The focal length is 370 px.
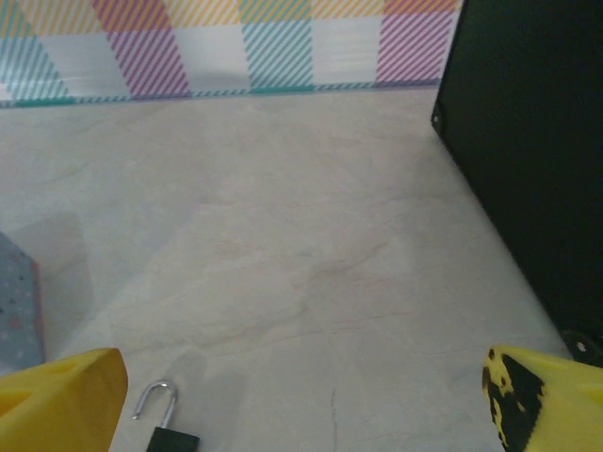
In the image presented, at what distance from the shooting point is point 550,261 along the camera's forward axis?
26.8 cm

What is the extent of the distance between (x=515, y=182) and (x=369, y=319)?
15.9cm

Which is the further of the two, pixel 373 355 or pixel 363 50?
pixel 363 50

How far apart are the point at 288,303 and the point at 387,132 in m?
0.246

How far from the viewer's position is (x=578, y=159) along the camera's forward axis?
0.226 metres

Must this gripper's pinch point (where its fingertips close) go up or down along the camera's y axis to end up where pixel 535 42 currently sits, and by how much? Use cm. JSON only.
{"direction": "up", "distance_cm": 15.8}

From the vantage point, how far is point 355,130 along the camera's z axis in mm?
443

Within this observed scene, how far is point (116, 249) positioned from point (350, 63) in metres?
0.374

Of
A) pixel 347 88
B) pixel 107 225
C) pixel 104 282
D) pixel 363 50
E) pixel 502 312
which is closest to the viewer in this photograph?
pixel 502 312

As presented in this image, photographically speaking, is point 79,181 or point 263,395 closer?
point 263,395

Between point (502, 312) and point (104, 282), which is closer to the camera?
point (502, 312)

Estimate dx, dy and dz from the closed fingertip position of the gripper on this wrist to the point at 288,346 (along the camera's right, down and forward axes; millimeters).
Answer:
(-8, 57, 195)

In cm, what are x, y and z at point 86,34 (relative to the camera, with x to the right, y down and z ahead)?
(-26.7, -24.5, 46.5)

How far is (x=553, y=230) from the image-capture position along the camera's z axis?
26.0cm

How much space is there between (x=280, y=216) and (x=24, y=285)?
0.749 feet

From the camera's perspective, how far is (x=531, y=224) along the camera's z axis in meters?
0.282

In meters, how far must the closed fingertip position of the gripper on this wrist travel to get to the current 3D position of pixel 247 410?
0.196

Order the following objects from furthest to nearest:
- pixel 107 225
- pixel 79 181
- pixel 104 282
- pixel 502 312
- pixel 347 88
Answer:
pixel 347 88
pixel 79 181
pixel 107 225
pixel 104 282
pixel 502 312

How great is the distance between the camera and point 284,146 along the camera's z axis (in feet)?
1.414

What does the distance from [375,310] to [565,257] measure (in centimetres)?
13.9

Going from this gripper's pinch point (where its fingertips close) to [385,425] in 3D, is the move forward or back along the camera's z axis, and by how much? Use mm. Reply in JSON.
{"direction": "forward", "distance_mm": 158}

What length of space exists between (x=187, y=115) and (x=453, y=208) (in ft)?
1.121

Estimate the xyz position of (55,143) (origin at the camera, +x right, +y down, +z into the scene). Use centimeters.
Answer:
(-30.1, -10.4, 45.7)

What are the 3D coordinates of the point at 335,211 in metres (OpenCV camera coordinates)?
(0.038, -0.016, 0.367)

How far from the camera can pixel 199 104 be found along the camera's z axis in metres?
0.490

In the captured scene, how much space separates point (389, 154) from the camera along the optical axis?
1.354 feet

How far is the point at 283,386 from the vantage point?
269mm
